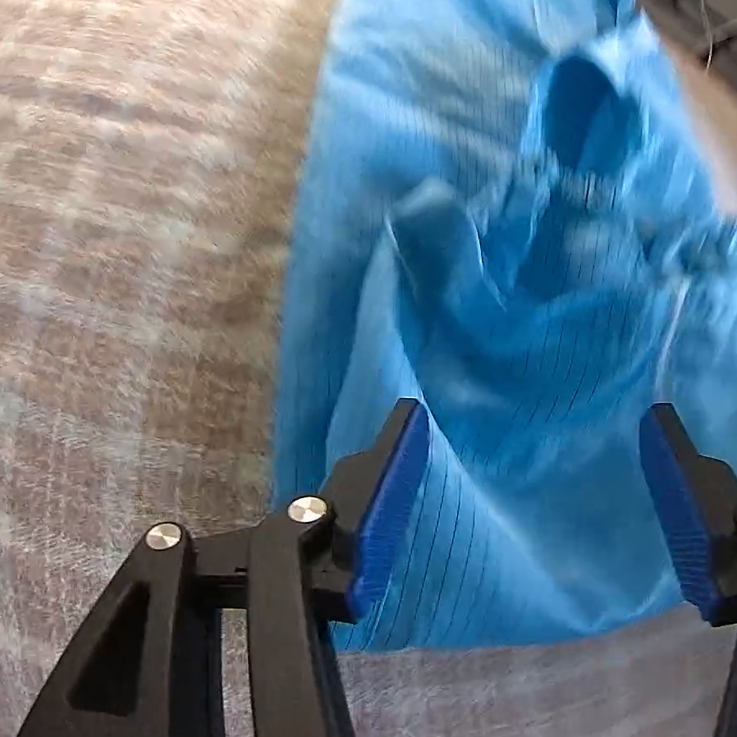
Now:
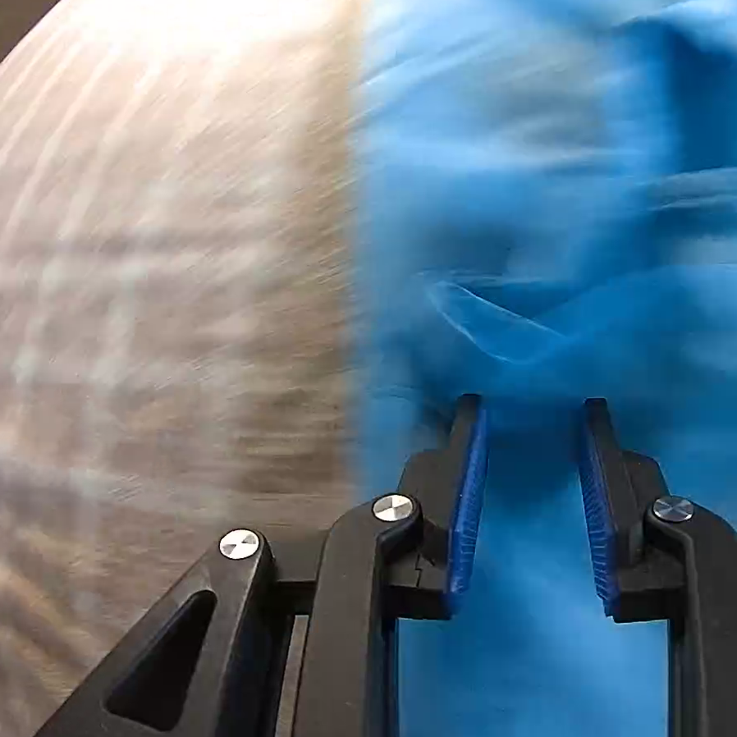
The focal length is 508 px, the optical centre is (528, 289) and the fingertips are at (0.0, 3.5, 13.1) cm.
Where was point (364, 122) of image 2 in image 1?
[326, 63]
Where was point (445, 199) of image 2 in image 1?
[377, 142]
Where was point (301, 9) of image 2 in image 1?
out of view
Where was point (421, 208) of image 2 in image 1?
[358, 143]
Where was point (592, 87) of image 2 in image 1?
[512, 92]
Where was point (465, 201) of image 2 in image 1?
[392, 148]
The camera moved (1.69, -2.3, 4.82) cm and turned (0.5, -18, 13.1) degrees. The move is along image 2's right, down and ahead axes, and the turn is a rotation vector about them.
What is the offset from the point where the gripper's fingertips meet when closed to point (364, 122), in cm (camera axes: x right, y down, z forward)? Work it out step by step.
Match in image 1: (326, 63)
Lens distortion: too large to triangulate
Estimated depth: about 18.3 cm
Right of the camera: about -6.4 cm
Down from the camera: about -6.5 cm
Offset = (right, down, depth) - fingertips = (-6.4, -6.5, 18.3) - (0.0, 3.5, 13.1) = (-6.4, -10.0, 5.2) cm
Between the fingers? no
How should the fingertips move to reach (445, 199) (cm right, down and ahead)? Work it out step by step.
Match in image 1: (377, 142)
Lens distortion: too large to triangulate
Estimated depth: about 17.2 cm
Right of the camera = (x - centre x) * depth / focal length = (445 - 528) * 17.2 / 508 = -2.8 cm
Down from the camera = (y - centre y) * depth / focal length = (199 - 289) * 17.2 / 508 = -3.0 cm
Offset = (right, down, depth) - fingertips = (-2.8, -3.0, 17.2) - (0.0, 3.5, 13.1) = (-2.8, -6.5, 4.1) cm
Between the fingers? no
